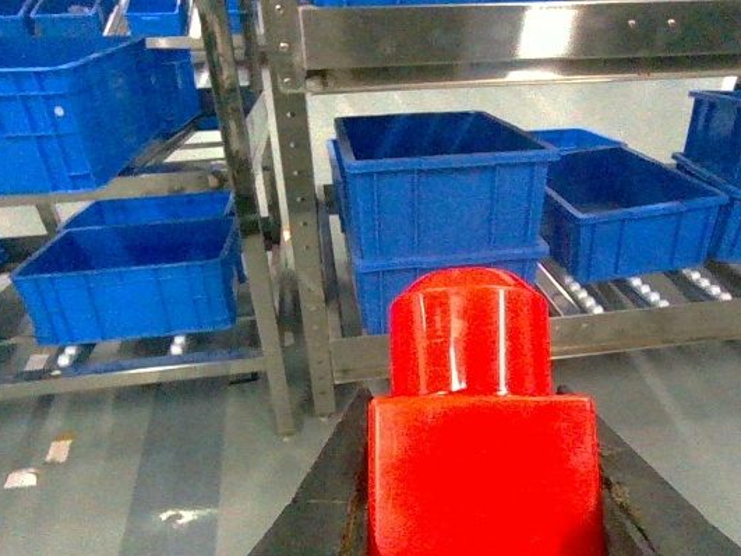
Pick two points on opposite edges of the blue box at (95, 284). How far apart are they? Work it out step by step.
Physical size ≈ 42.1 cm
Endpoints: (18, 291), (233, 272)
Size in pixels = √((233 - 18)² + (291 - 272)²) = 216 px
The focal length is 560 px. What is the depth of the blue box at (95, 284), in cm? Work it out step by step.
Depth = focal length · physical size / size in pixels = 560 · 42.1 / 216 = 109.1 cm
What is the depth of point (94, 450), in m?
1.303
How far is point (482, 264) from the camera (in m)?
1.006
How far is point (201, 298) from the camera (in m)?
1.189
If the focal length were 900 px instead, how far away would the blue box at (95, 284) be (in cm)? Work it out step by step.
Depth = focal length · physical size / size in pixels = 900 · 42.1 / 216 = 175.4 cm
